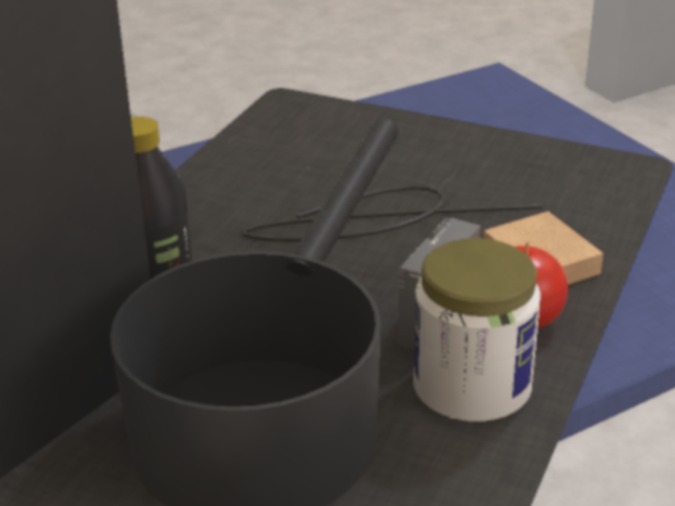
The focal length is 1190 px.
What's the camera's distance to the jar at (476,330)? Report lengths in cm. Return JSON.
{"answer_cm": 77}
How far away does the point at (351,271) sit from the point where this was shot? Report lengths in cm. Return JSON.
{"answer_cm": 98}
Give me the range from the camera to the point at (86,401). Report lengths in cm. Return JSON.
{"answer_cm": 83}
